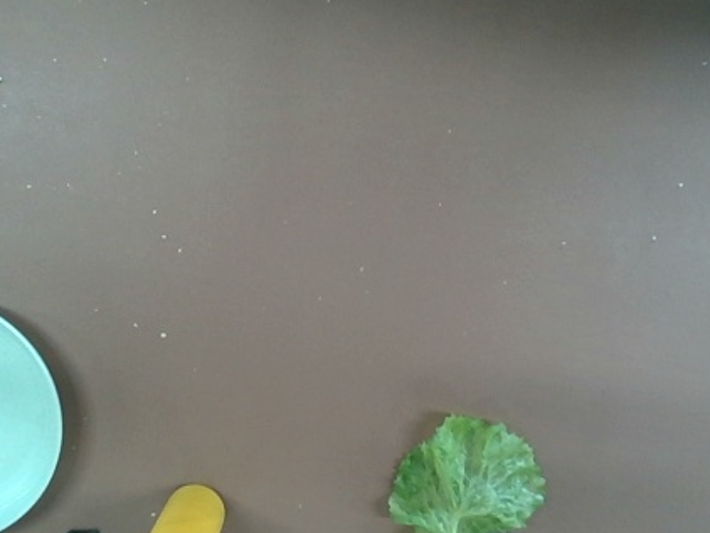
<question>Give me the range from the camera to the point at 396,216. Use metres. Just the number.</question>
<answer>0.512</answer>
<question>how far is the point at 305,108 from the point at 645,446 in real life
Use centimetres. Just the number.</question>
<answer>38.8</answer>
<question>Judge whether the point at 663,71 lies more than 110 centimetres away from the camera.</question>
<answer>No.</answer>
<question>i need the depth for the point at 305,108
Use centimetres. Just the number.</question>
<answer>50.4</answer>
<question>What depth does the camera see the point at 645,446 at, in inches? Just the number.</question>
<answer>21.0</answer>
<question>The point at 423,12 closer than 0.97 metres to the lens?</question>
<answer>Yes.</answer>
